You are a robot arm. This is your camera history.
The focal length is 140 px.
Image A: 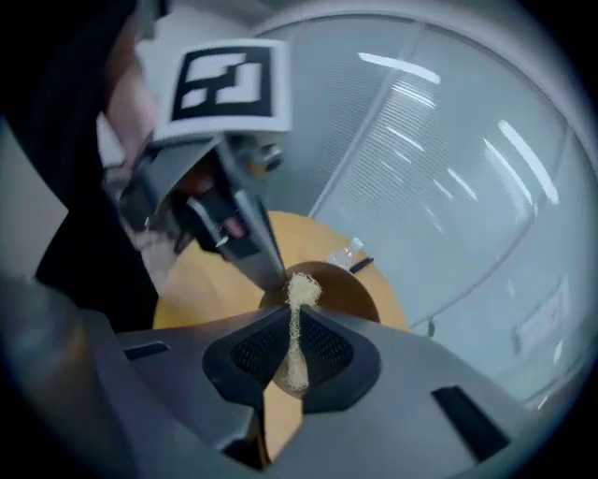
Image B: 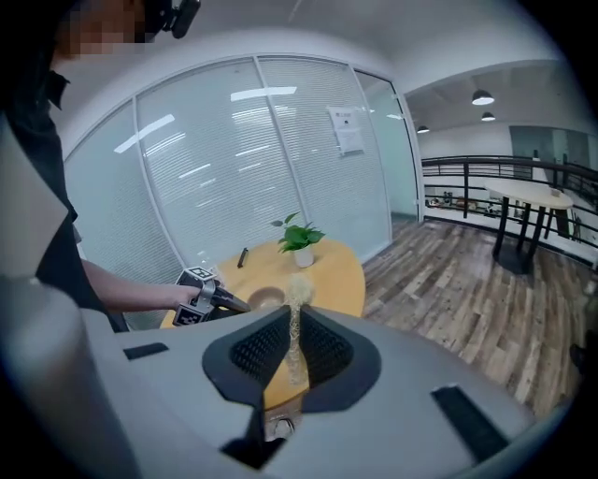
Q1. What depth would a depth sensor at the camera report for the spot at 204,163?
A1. Approximately 85.8cm.

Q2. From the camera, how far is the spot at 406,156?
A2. Approximately 168.1cm.

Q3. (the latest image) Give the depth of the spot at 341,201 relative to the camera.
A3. Approximately 135.1cm.

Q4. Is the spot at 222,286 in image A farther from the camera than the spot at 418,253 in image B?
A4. No.

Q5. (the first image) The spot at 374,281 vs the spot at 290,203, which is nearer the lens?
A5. The spot at 374,281.

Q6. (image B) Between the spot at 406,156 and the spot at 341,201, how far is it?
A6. Approximately 154.6cm.

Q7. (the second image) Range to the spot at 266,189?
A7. Approximately 107.6cm.

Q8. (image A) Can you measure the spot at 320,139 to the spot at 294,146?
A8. Approximately 24.9cm.

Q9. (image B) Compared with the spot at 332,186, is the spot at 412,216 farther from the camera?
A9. Yes.

